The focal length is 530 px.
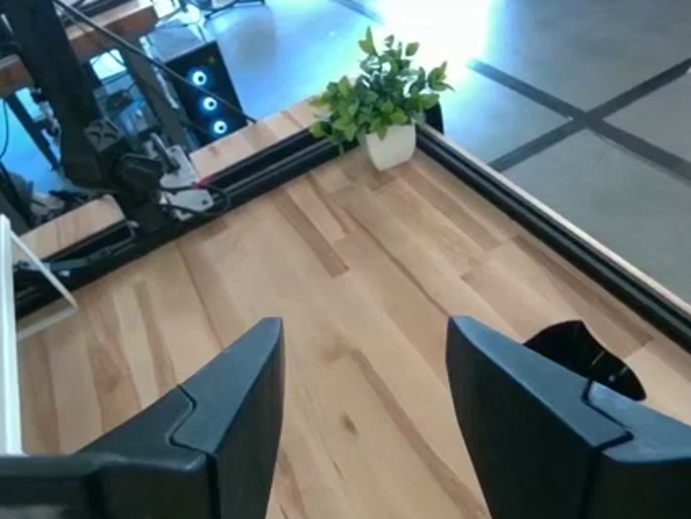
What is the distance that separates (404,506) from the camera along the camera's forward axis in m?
0.423

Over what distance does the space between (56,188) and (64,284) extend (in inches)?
72.12

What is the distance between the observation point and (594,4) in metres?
2.690

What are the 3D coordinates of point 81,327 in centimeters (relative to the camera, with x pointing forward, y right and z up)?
(63.6, -32.1, -8.2)

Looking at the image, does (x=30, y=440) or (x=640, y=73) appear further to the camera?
(x=640, y=73)

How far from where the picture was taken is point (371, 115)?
0.631m

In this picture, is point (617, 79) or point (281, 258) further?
point (617, 79)

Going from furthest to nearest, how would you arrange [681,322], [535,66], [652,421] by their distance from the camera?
1. [535,66]
2. [681,322]
3. [652,421]

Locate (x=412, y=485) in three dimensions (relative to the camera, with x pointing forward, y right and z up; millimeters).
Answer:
(433, 54, -182)

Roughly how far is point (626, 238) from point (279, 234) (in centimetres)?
135.3

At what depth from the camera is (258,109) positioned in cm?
267.0

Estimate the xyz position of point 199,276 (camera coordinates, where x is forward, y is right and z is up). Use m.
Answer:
(0.655, -0.181, -0.021)

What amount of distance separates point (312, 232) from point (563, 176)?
1489 millimetres

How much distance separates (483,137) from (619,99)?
554 millimetres

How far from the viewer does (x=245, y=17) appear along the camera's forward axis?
3.589m

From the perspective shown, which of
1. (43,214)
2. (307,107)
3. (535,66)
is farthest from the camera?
(535,66)

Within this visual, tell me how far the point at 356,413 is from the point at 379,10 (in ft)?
10.379

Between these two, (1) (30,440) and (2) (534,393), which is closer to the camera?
(2) (534,393)

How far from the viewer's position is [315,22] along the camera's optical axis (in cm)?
327.1

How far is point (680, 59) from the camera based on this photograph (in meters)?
2.227

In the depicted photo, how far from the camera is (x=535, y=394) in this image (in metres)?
0.074

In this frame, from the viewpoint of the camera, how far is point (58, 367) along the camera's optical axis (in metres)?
0.601

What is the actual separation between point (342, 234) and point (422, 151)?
0.177 meters
